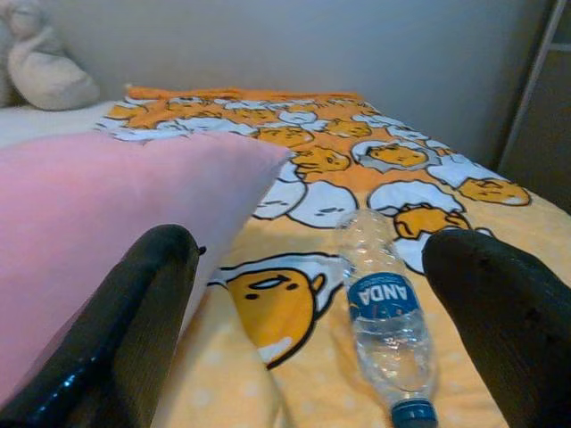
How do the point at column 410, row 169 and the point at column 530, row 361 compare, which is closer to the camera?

the point at column 530, row 361

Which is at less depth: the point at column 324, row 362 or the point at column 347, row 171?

the point at column 324, row 362

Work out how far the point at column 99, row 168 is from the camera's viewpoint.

0.215 meters

